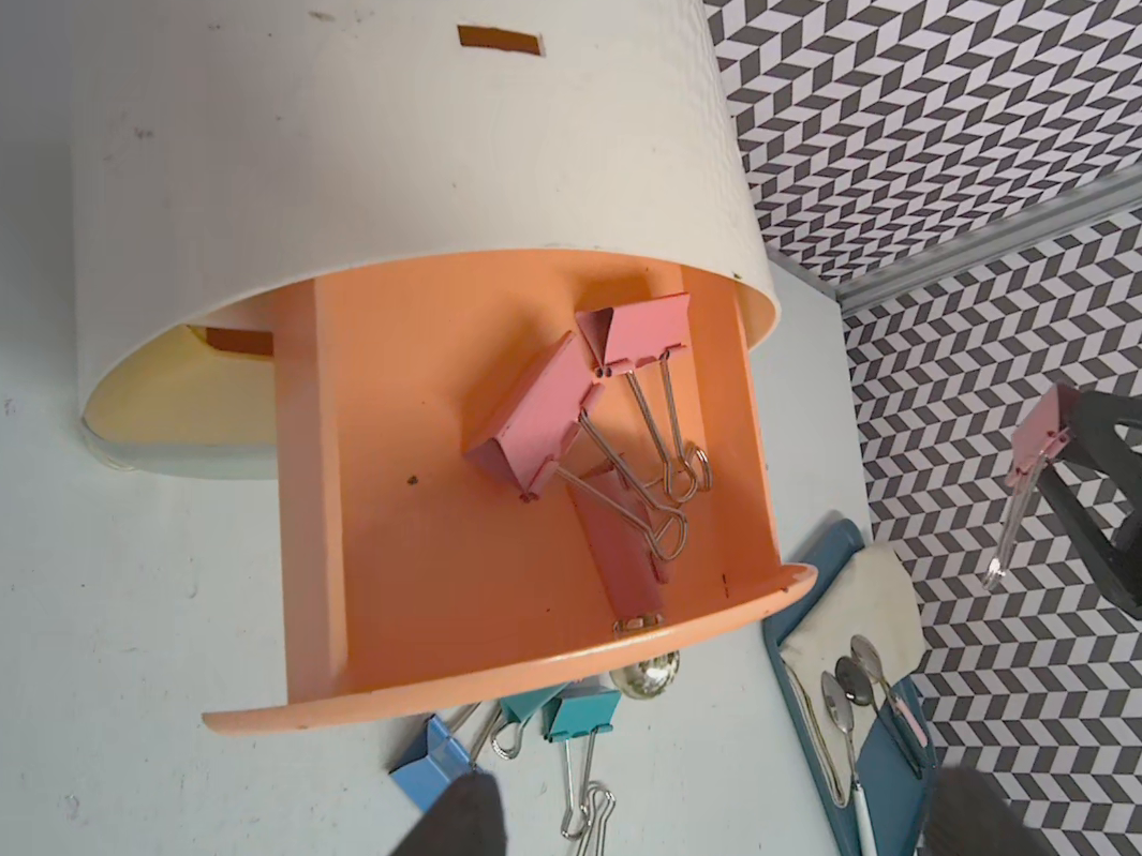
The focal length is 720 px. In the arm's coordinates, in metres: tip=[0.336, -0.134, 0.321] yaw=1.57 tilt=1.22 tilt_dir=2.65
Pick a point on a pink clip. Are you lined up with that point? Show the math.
Pink clip: pixel (531, 433)
Going straight down, the gripper lands at: (24, 796)
Error right in the image ≈ 0.054 m
Error up in the image ≈ 0.097 m
Image right, in the arm's axes = (cos(yaw), sin(yaw)) = (cos(1.57), sin(1.57)) = (0.001, 1.000)
Image up, in the arm's axes = (-sin(yaw), cos(yaw)) = (-1.000, 0.001)
Move = error right × image right + error up × image up = 0.054 × (0.001, 1.000) + 0.097 × (-1.000, 0.001) = (-0.097, 0.054) m
Target = tip + move = (0.336, -0.134) + (-0.097, 0.054) = (0.239, -0.080) m
Distance to move = √((-0.097)² + 0.054²) = 0.111 m
Lined up (within 0.02 m)? 0.111 ≥ 0.02, so no
